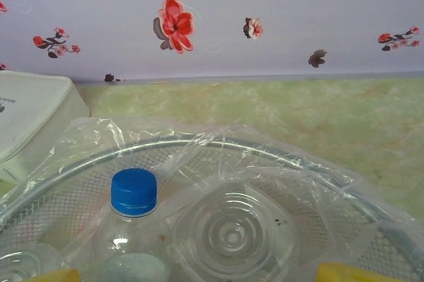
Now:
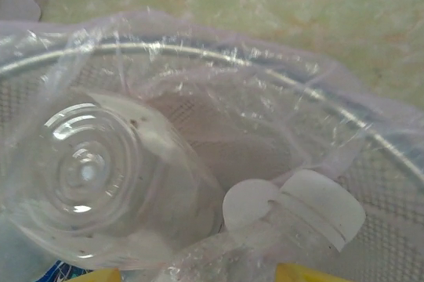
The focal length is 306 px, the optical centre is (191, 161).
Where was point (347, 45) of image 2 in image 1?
[349, 150]
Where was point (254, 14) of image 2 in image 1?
[267, 121]
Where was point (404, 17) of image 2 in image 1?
[396, 128]
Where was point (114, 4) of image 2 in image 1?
[151, 109]
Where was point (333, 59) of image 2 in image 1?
[337, 161]
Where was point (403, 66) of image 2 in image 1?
[399, 169]
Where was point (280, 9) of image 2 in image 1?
[290, 117]
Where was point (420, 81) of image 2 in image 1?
[416, 183]
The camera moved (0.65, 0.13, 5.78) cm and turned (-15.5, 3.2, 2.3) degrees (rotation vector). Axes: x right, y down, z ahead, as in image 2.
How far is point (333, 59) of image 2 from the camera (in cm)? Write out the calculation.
Same point in image 1: (337, 161)
Lens distortion: small
Without the rotation = (337, 161) rotated by (15.5, -3.2, -2.3) degrees = (320, 71)
Disparity in x = 320 - 333 = -13 px
Pixels from centre = 320 - 191 = 129 px
Depth = (focal length · move right - pixels from centre · move ahead) / disparity = (306 · 0.65 - 129 · 5.78) / (-13) = (198.9 - 745.62) / (-13) = -546.72 / (-13) = 42.1 cm
